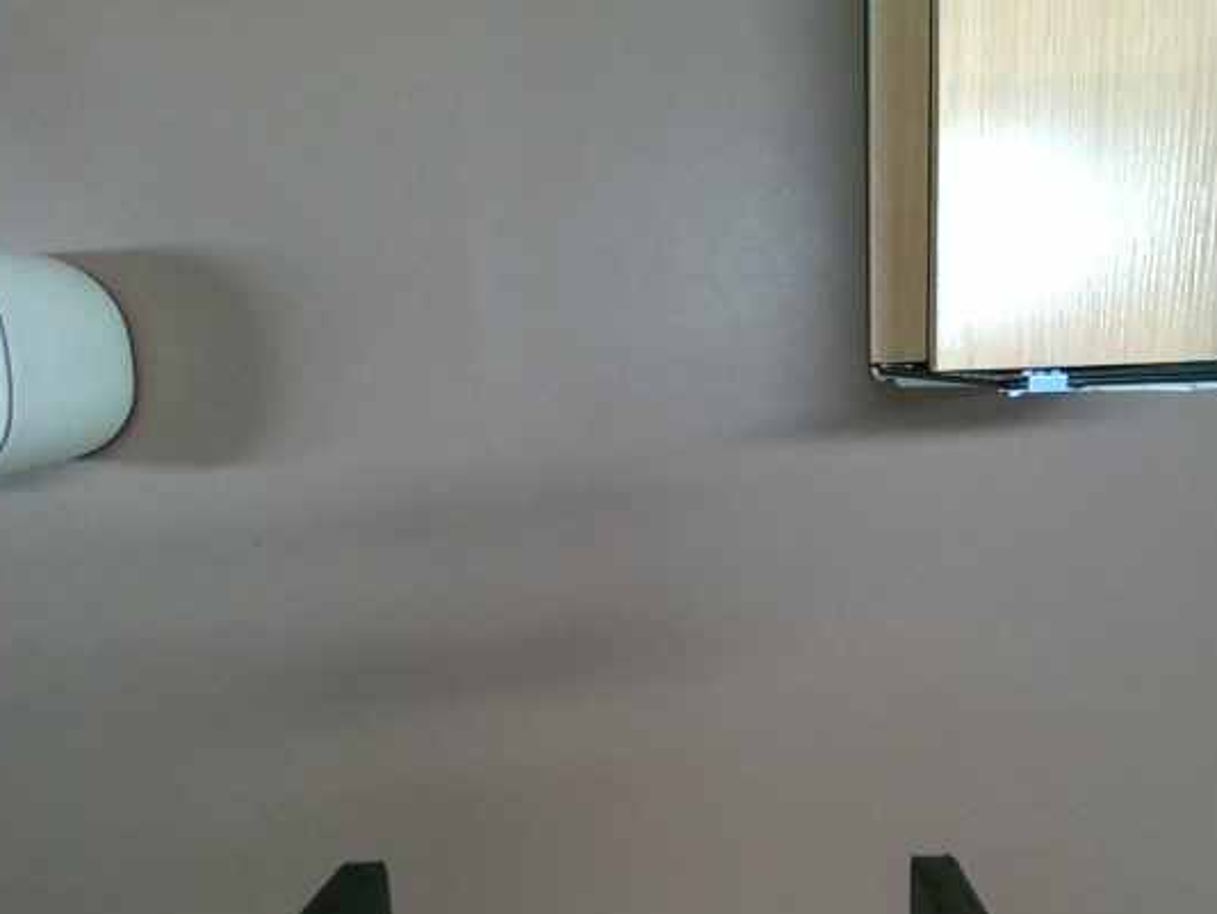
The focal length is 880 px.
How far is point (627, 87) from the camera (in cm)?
54.3
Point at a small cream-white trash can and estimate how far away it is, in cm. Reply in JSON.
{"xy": [53, 352], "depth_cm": 48.1}
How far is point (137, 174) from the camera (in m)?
0.543
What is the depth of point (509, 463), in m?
0.588
